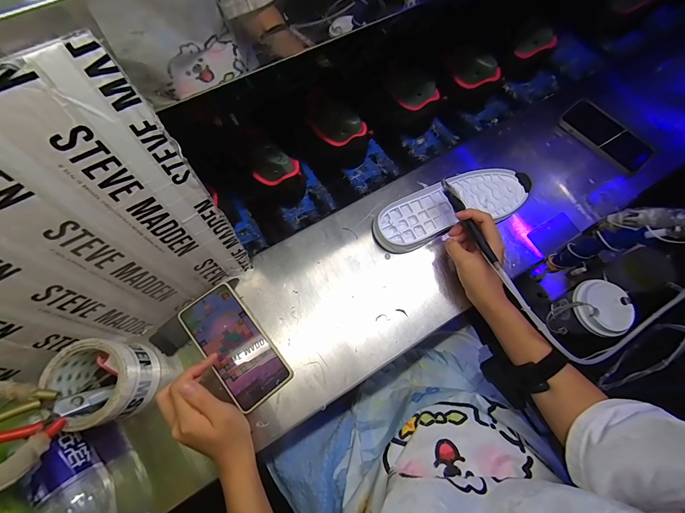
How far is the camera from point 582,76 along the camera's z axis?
0.647m

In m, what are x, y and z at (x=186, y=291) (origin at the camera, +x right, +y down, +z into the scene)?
(-0.217, 0.049, 0.430)

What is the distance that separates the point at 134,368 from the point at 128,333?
8.0cm

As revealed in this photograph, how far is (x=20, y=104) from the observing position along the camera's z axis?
19.1cm

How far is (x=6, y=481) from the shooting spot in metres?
0.282

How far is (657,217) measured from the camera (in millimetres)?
439

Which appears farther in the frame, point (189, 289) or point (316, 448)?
point (316, 448)

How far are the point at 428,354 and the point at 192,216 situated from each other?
0.453m

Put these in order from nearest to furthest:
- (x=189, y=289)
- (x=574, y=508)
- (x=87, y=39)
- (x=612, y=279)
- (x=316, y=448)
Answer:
1. (x=87, y=39)
2. (x=574, y=508)
3. (x=189, y=289)
4. (x=316, y=448)
5. (x=612, y=279)

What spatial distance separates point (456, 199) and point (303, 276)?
0.256 meters

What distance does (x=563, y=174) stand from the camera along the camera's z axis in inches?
22.27

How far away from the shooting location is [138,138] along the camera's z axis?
0.797ft

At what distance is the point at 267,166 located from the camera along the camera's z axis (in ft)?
1.596

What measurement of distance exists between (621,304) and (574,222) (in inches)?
5.64

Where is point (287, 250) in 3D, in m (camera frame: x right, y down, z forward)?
(-0.086, -0.010, 0.487)

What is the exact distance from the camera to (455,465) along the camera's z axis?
38.7cm

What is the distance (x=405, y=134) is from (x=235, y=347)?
19.36 inches

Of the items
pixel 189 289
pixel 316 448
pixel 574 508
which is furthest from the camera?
pixel 316 448

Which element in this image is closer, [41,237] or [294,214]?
[41,237]

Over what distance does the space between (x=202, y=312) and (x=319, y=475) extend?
0.990ft

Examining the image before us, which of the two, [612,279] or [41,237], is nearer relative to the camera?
[41,237]

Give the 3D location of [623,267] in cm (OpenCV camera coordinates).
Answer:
(48.1, 1.8, 53.2)

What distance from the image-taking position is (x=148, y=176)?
271 millimetres
